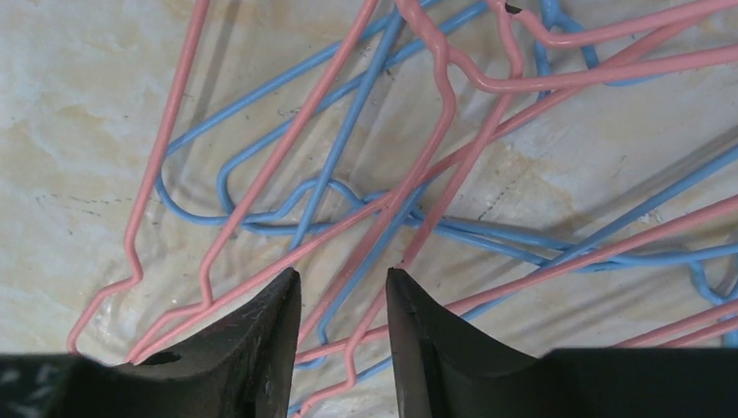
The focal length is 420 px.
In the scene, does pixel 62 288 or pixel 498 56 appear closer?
pixel 498 56

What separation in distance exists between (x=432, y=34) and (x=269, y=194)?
3.57 inches

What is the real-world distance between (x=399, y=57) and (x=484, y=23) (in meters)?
0.031

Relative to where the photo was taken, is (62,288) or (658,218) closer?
(658,218)

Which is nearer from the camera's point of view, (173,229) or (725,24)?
(725,24)

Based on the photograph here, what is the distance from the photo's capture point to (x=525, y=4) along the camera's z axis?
0.472 feet

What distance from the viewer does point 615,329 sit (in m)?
0.181

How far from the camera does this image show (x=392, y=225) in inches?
6.91

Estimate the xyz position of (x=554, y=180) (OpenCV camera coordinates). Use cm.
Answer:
(7.0, -1.1, 16.2)

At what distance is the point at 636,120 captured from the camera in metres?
0.151

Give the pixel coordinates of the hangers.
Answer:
[418,23]

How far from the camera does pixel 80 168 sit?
189mm

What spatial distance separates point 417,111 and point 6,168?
0.639ft

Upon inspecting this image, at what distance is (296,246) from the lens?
18.4cm

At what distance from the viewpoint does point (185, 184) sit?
0.184 metres

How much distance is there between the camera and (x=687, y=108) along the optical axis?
0.148 m

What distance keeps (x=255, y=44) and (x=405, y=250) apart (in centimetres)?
10.1

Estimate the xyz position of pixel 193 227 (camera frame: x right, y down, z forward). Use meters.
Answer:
(-0.081, 0.008, 0.191)
